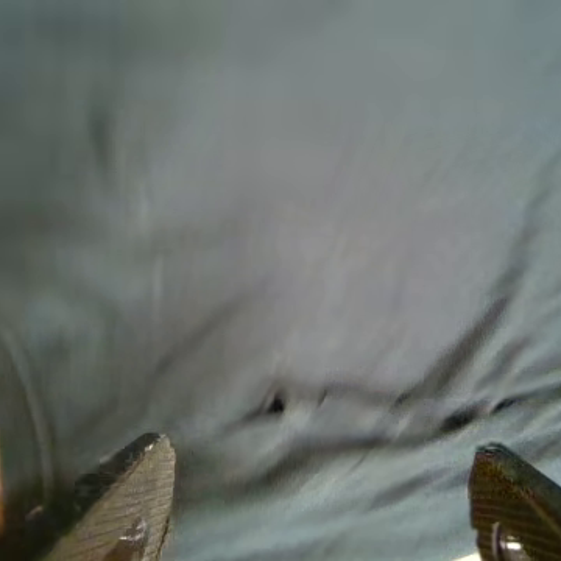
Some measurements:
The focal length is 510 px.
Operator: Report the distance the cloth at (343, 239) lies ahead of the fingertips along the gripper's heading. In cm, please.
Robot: 13.4 cm
